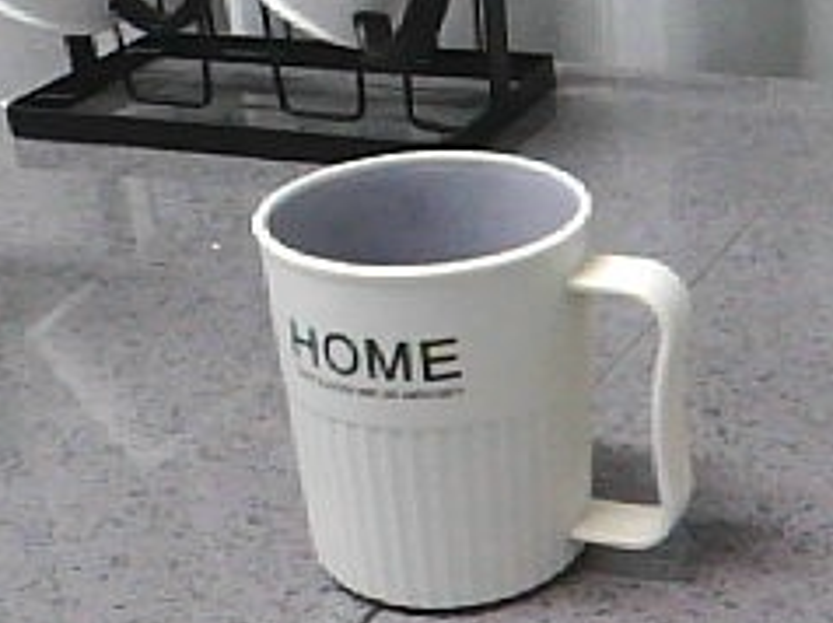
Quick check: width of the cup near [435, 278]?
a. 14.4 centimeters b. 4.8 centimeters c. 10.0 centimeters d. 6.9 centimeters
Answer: c
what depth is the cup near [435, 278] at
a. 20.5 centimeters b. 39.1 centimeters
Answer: b
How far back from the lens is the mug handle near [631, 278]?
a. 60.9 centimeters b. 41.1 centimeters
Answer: b
